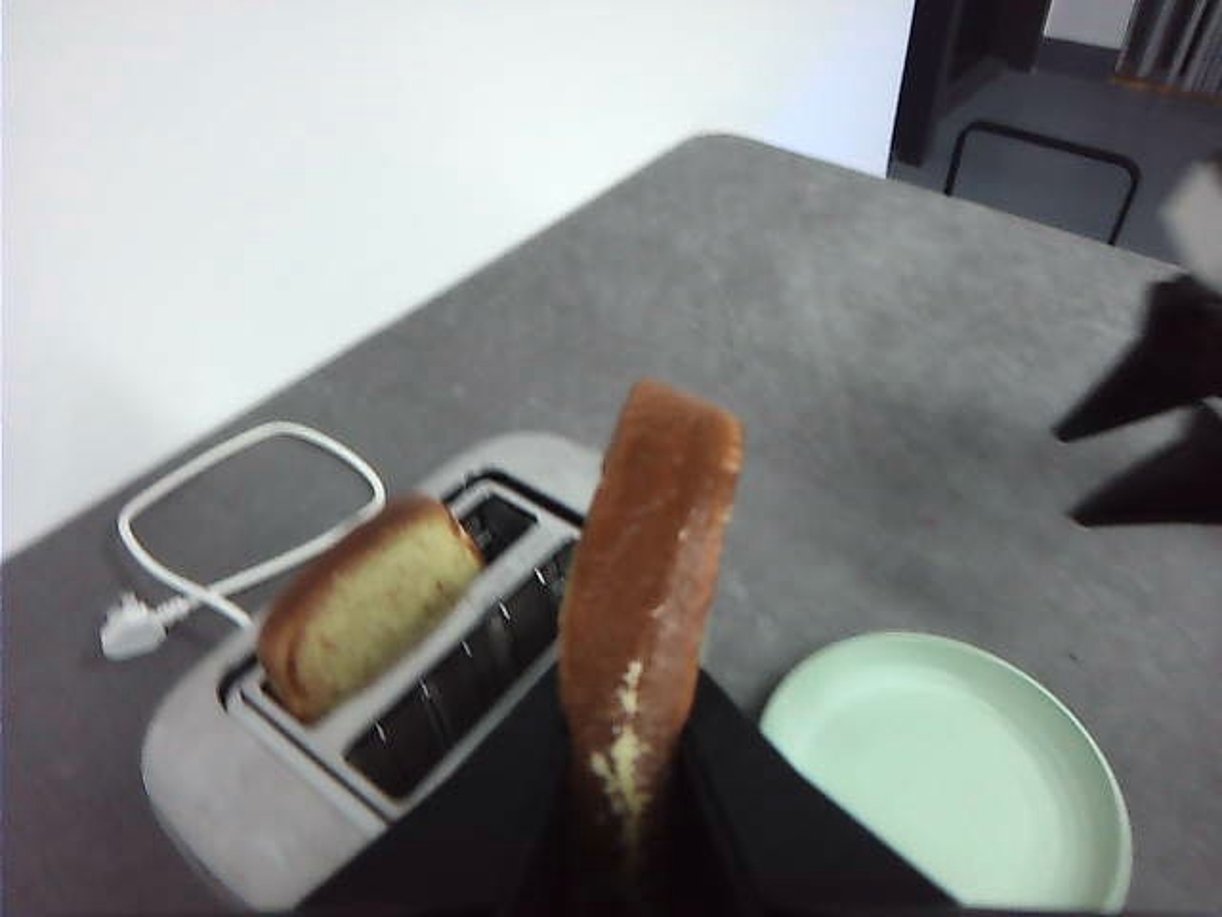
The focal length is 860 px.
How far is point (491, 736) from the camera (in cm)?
9.4
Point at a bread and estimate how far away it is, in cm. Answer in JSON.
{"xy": [375, 593], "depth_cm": 37.2}
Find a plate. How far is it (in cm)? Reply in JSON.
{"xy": [940, 744], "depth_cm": 53.0}
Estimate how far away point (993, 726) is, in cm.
53.6
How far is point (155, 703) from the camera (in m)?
0.571
